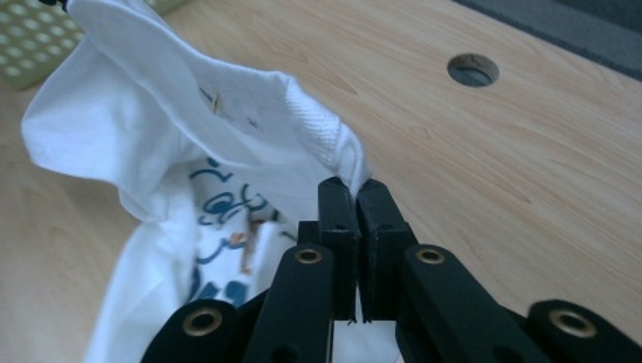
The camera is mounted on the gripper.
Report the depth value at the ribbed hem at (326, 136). 106 millimeters
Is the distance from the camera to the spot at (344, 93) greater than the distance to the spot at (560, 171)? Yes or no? Yes
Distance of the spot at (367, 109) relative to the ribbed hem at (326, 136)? 216 millimeters
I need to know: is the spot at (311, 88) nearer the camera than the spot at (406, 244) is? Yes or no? No
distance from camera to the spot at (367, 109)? 311 millimeters
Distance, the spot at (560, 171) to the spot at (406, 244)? 258 millimeters
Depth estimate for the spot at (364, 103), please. 315 millimeters
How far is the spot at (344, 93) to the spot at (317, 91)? 27 millimeters
